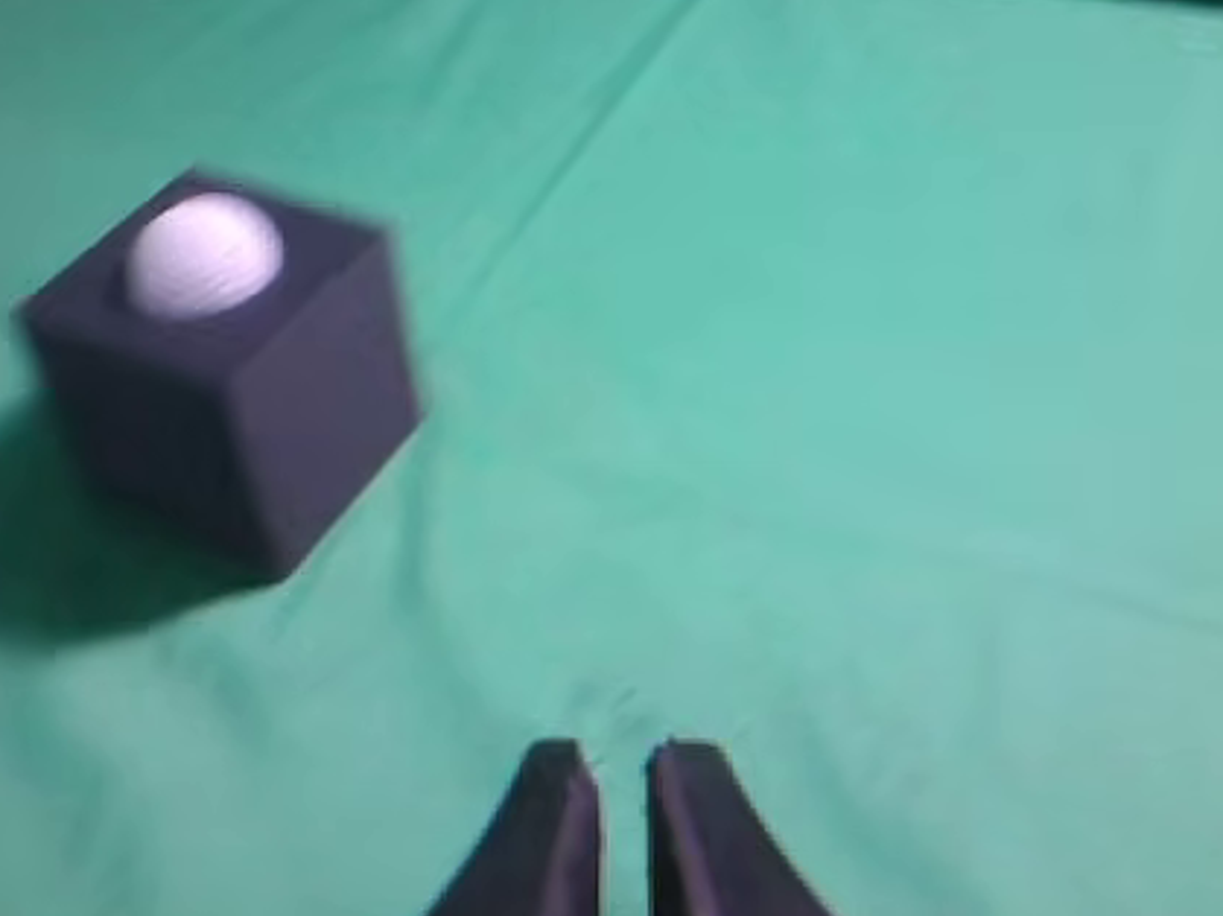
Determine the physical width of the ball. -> 0.043 m
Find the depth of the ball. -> 0.408 m
